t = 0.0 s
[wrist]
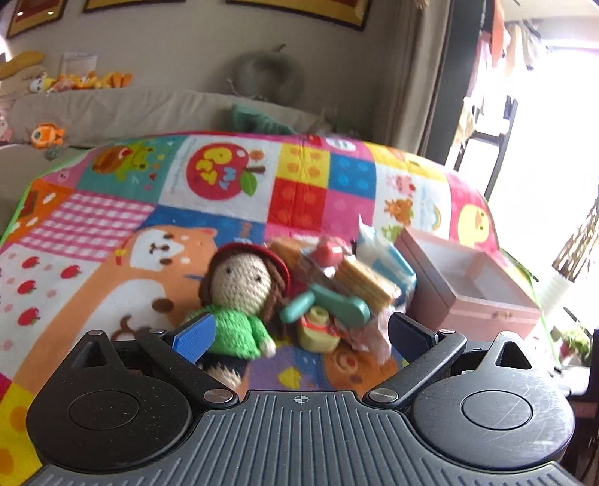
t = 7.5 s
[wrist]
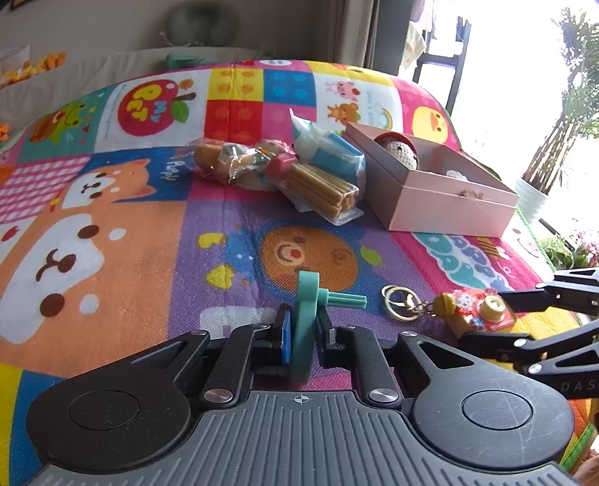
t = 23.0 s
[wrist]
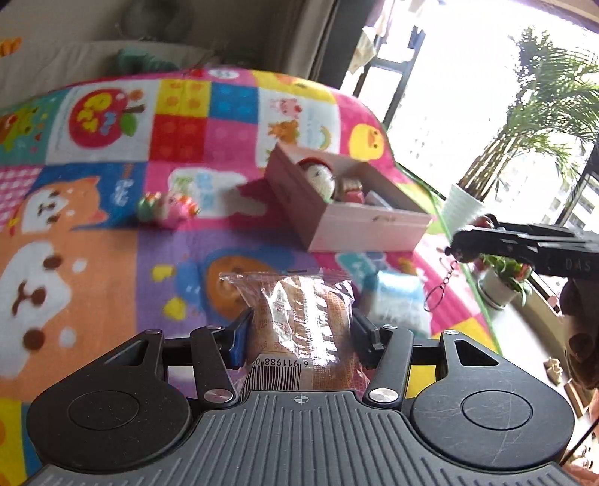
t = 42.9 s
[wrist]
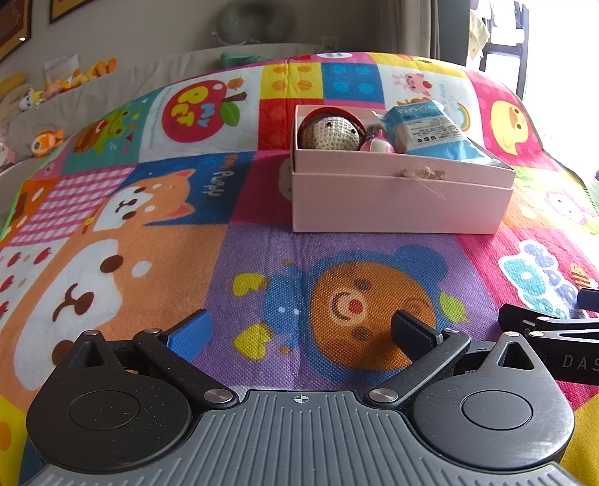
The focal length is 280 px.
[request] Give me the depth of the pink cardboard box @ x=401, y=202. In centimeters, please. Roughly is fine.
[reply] 21 centimetres
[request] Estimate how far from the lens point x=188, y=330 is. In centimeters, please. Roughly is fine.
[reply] 11 centimetres
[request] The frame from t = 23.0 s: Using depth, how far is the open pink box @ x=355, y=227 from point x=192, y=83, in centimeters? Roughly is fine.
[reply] 42 centimetres
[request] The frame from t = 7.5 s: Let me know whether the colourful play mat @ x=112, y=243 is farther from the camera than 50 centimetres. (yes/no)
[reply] No
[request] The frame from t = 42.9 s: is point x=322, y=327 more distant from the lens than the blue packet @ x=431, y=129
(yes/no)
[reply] No
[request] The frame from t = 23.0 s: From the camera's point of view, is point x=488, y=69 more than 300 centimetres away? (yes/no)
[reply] No
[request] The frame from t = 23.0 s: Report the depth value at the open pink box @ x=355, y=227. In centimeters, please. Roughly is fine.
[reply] 35 centimetres
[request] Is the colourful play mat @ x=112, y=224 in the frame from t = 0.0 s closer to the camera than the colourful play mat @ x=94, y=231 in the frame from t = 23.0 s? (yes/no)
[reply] No
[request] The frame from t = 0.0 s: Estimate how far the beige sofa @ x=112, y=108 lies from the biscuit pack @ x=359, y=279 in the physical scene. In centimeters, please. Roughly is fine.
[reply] 132 centimetres
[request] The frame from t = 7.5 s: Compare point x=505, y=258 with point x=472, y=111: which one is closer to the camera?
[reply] Point x=505, y=258
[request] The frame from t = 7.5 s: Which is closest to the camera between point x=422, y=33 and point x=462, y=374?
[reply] Point x=462, y=374
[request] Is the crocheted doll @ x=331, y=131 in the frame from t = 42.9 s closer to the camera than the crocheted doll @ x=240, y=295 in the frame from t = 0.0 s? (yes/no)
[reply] No
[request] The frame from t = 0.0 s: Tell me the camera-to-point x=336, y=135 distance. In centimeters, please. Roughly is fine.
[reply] 108 centimetres
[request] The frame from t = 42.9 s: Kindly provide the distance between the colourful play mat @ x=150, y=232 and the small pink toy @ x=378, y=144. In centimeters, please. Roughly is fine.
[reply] 22 centimetres
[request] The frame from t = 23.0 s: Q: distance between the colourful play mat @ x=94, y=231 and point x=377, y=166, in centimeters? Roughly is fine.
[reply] 64 centimetres
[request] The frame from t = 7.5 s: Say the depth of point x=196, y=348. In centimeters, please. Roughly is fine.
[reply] 8 centimetres
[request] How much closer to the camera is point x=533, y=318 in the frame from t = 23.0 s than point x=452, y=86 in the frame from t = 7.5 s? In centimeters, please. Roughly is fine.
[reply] 79 centimetres
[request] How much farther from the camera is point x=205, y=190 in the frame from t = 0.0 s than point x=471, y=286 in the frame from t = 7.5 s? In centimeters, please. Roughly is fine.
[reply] 25 centimetres
